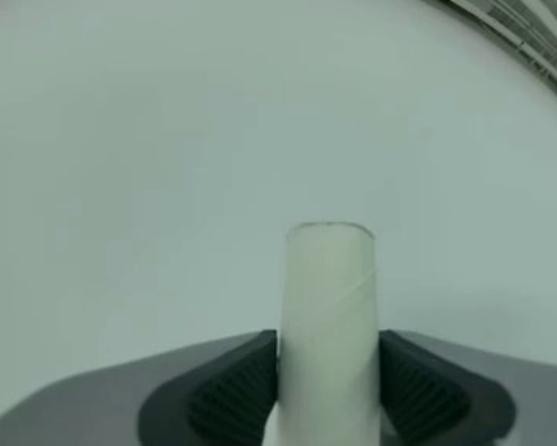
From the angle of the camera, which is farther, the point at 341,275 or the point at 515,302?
the point at 515,302

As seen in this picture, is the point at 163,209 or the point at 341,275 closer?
the point at 341,275

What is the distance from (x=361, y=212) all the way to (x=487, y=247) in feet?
0.749

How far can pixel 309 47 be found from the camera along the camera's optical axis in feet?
1.195

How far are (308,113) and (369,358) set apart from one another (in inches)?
11.91

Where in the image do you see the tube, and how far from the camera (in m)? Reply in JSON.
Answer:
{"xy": [330, 339], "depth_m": 0.084}

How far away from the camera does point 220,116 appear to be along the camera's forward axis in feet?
0.944

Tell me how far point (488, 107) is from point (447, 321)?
564 mm

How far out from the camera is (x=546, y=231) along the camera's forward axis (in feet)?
1.043

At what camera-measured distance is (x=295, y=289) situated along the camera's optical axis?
0.096 m

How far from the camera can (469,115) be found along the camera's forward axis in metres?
0.378

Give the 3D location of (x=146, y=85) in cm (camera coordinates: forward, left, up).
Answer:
(29.7, 19.2, 18.8)

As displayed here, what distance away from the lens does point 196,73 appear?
31.2 cm

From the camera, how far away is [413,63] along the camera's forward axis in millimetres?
408

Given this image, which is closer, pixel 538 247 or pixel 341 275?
pixel 341 275

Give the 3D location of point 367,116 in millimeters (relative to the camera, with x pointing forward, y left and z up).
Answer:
(320, -130, 162)

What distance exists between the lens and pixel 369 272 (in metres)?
0.093

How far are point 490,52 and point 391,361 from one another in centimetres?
125.8
